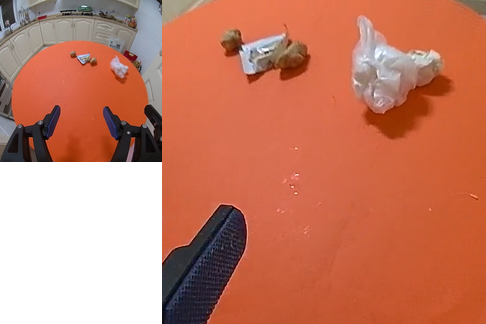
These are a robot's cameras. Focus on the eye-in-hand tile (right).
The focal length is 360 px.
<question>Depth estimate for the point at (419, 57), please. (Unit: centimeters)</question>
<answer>Around 28.3 centimeters.</answer>
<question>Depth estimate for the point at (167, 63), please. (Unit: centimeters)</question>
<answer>Around 42.2 centimeters.</answer>
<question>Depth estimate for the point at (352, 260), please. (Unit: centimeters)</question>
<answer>Around 22.2 centimeters.</answer>
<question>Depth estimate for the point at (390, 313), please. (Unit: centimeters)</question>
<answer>Around 19.6 centimeters.</answer>
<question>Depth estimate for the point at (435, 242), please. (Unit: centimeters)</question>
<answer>Around 21.7 centimeters.</answer>
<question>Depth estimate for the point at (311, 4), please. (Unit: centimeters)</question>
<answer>Around 43.2 centimeters.</answer>
